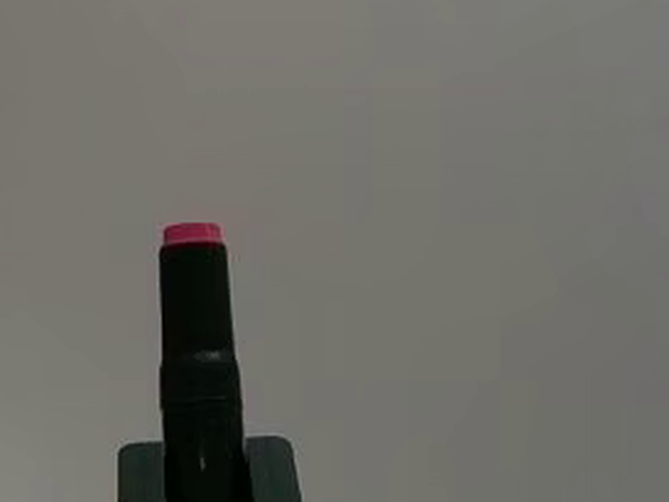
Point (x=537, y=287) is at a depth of 39 cm.
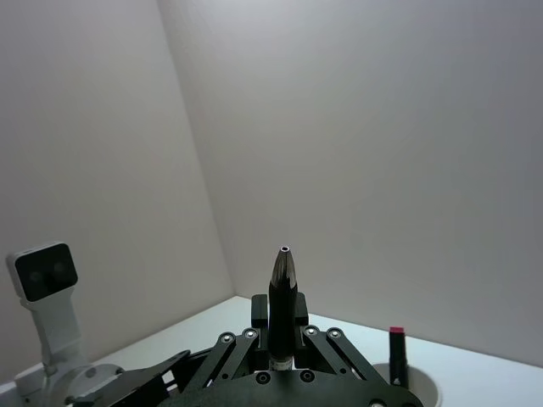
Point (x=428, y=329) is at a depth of 52 cm.
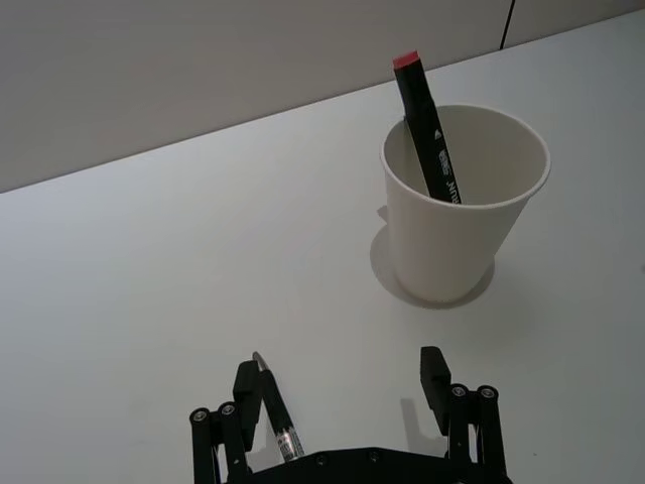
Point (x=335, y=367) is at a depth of 26 cm.
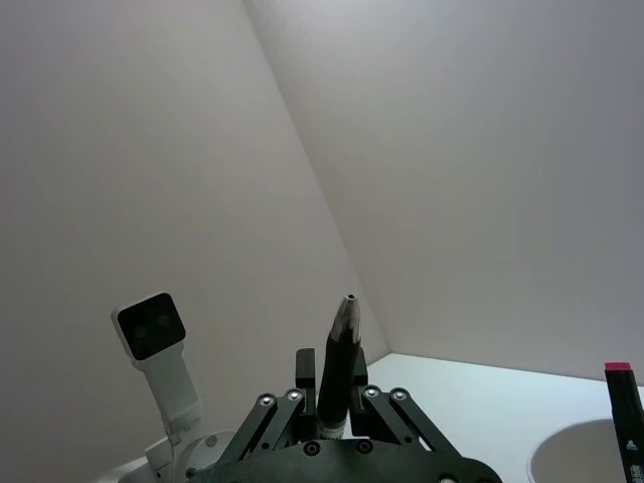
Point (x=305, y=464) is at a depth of 9 cm.
